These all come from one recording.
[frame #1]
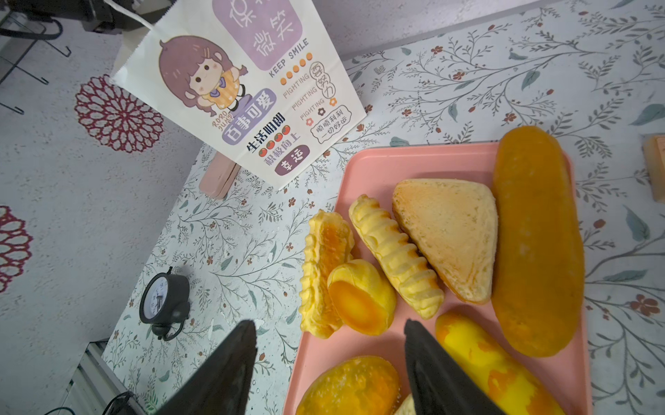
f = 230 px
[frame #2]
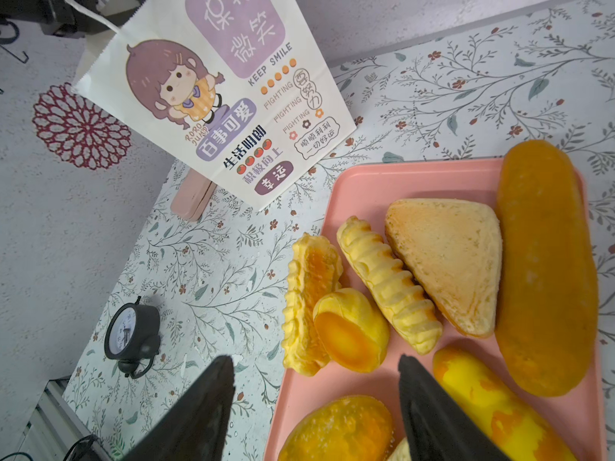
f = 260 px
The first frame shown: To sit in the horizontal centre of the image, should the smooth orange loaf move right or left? Left
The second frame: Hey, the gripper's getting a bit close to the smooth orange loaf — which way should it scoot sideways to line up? Right
